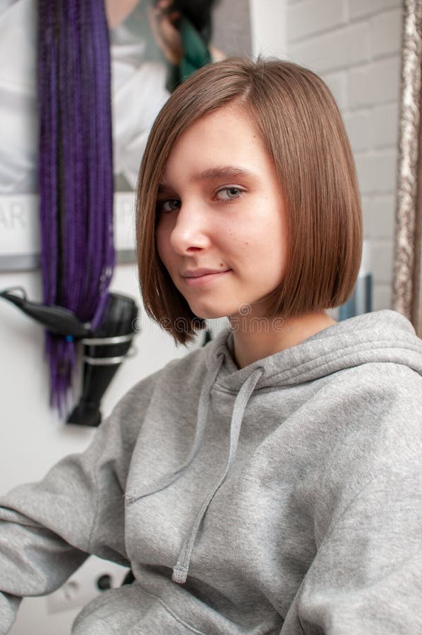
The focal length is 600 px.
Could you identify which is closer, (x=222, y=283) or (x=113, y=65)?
(x=222, y=283)

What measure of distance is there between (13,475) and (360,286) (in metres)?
0.80

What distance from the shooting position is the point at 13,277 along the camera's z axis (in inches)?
46.3

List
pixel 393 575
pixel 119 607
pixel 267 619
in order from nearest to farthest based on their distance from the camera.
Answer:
1. pixel 393 575
2. pixel 267 619
3. pixel 119 607

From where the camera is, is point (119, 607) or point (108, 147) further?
point (108, 147)

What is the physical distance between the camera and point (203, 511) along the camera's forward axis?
0.65m

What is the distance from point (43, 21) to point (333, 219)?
77cm

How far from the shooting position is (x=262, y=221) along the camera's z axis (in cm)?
62

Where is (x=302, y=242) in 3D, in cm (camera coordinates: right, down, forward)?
(10, -8, 64)

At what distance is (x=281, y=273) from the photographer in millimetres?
655

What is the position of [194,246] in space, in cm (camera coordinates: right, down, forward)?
(-2, -8, 64)

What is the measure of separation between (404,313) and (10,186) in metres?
0.78

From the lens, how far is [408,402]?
0.55 metres

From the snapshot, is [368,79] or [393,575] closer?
[393,575]

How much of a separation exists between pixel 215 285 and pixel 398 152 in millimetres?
610

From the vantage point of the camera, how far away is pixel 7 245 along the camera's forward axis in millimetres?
1149

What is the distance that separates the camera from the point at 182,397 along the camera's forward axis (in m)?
0.81

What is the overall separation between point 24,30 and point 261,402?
0.87m

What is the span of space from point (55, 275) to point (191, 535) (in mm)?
663

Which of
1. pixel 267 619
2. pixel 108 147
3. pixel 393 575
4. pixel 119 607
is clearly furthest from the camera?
pixel 108 147

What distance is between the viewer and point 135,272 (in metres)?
1.32

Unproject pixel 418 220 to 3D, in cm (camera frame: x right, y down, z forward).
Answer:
(37, -17, 107)

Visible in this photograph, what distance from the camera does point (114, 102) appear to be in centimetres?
124
